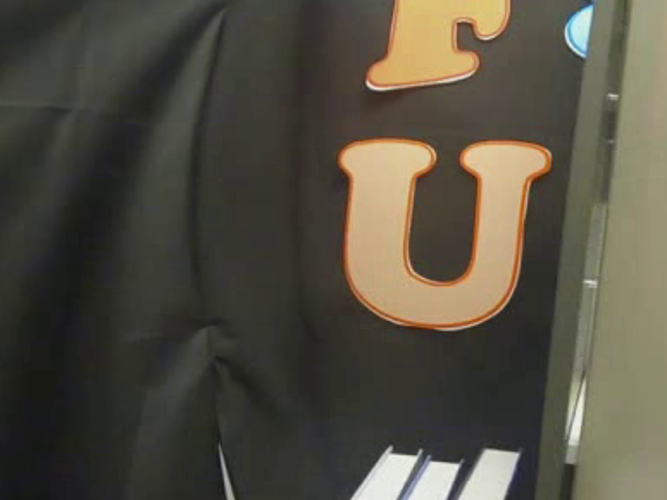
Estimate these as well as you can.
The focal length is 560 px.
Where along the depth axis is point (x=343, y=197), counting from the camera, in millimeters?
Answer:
868 mm
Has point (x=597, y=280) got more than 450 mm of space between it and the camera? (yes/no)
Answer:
no
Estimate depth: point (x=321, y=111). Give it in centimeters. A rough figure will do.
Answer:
91 cm
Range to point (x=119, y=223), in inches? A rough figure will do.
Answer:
32 in
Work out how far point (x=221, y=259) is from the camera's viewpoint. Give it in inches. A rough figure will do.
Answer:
36 in
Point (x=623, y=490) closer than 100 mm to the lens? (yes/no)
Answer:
no
